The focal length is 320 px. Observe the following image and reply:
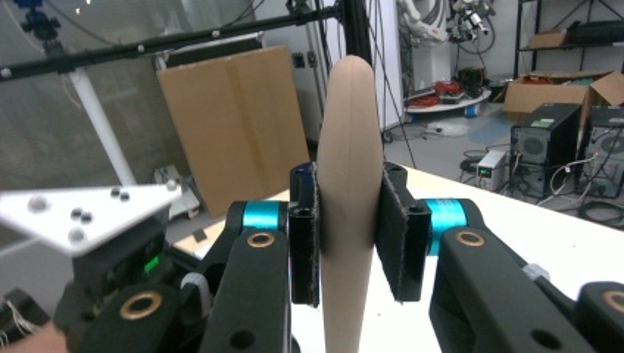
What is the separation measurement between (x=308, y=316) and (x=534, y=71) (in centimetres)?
343.3

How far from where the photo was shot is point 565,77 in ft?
7.69

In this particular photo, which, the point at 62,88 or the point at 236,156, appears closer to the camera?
the point at 236,156

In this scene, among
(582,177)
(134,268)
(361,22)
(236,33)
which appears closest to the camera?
(134,268)

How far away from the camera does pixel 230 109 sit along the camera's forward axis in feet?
6.28

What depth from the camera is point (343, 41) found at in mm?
1526

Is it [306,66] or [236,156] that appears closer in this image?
[236,156]

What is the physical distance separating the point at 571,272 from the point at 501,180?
1533 mm

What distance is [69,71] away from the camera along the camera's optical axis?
943 millimetres

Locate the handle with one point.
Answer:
(349, 147)

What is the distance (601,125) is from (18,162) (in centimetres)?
337.8

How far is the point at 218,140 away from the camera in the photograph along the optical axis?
193.5 cm

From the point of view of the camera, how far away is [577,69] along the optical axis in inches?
105.52

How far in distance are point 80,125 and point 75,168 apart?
32.1 cm

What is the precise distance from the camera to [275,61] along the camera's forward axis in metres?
1.97

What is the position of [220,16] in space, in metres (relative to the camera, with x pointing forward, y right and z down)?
(2.704, -0.778, -1.353)

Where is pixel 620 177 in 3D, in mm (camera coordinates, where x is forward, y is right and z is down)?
(1420, 1377, 5)

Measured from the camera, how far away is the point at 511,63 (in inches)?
118.81
